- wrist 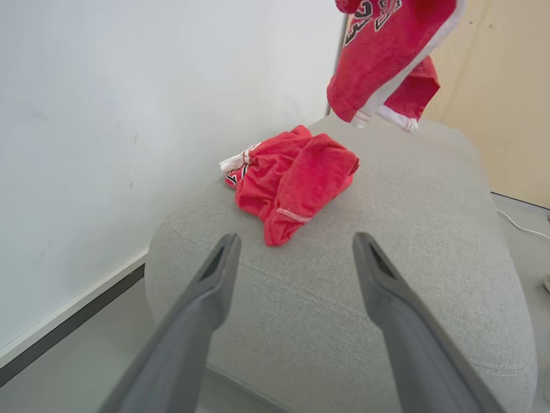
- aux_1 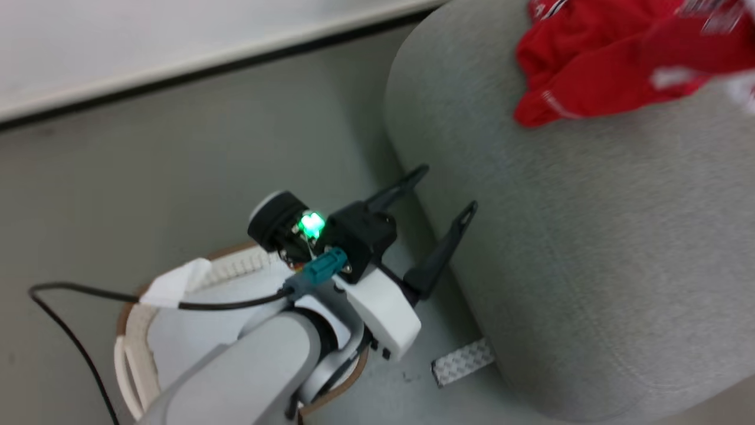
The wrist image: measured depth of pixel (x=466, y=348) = 0.28 metres
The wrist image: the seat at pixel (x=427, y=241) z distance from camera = 0.39 metres
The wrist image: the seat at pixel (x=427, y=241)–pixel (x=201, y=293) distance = 0.39 metres
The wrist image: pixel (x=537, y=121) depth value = 1.21 metres
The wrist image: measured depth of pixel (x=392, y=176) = 0.53 metres
